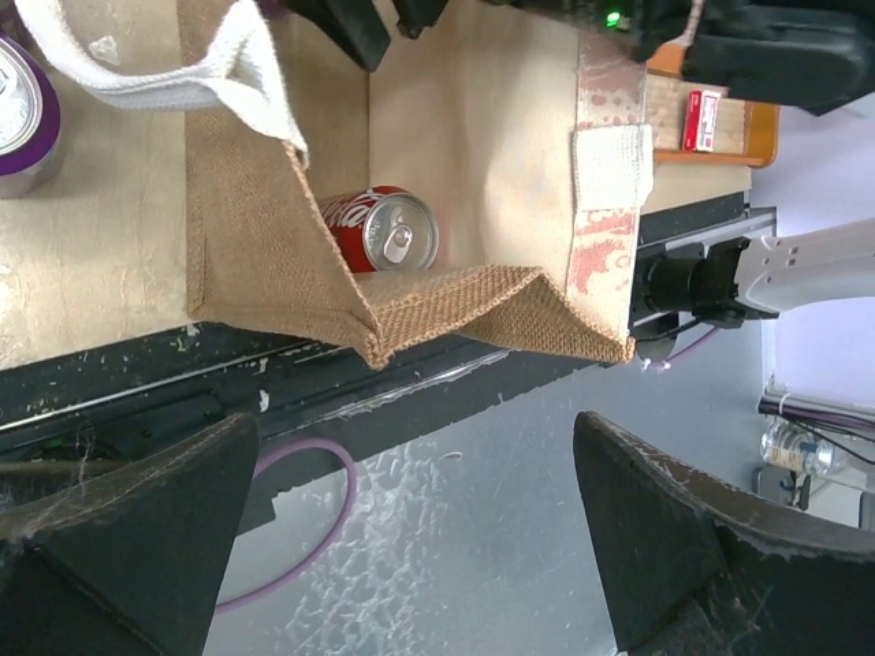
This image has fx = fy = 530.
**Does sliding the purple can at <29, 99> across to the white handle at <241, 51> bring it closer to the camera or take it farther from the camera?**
Closer.

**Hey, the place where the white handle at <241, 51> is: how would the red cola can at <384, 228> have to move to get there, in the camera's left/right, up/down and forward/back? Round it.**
Left 0.02m, up 0.01m, back 0.18m.

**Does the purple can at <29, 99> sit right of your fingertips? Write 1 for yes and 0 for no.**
0

